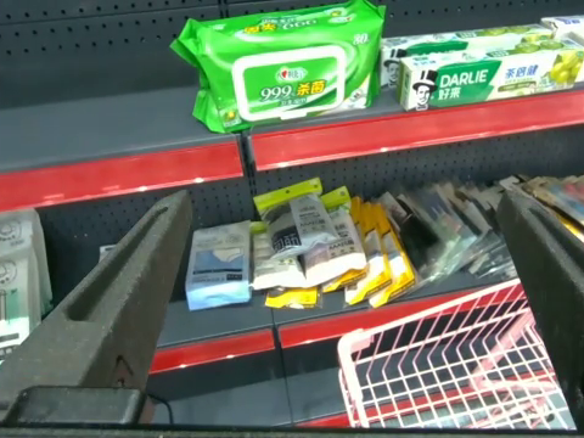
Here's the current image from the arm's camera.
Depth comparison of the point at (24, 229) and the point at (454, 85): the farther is the point at (24, 229).
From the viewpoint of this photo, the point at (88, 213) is 0.900 m away.
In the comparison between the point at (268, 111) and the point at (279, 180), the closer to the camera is the point at (268, 111).
